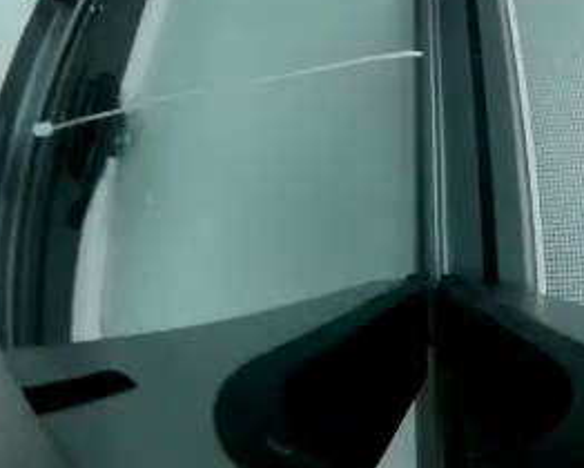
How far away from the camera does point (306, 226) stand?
21.1cm

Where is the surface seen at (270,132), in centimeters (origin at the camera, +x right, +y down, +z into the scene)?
(-1.6, -6.6, 22.8)

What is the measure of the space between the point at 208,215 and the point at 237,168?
40 millimetres

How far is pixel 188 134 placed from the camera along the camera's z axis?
27.9 centimetres

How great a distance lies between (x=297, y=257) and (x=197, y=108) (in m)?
0.152

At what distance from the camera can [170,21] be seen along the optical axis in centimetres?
32.9

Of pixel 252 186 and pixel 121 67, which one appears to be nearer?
pixel 252 186

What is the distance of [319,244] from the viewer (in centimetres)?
20.6

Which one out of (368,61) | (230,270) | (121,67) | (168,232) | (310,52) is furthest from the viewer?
(121,67)

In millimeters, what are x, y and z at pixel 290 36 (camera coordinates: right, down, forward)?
(-9, -140, 226)

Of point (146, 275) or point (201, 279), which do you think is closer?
point (201, 279)

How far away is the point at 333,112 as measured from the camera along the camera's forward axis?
0.201 m

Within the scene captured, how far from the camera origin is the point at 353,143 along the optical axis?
0.193 meters

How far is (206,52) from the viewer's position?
28.2 centimetres

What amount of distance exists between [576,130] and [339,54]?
15.4 centimetres

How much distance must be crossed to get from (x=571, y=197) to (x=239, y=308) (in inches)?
8.14

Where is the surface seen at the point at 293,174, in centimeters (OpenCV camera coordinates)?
(0.0, -3.6, 21.7)

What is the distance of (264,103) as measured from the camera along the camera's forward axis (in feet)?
0.767

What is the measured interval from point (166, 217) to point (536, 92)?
275mm

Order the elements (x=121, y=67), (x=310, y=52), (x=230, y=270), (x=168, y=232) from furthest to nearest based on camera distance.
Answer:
(x=121, y=67) → (x=168, y=232) → (x=230, y=270) → (x=310, y=52)

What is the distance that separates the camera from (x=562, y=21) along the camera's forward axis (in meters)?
0.116

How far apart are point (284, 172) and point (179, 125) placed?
4.82 inches
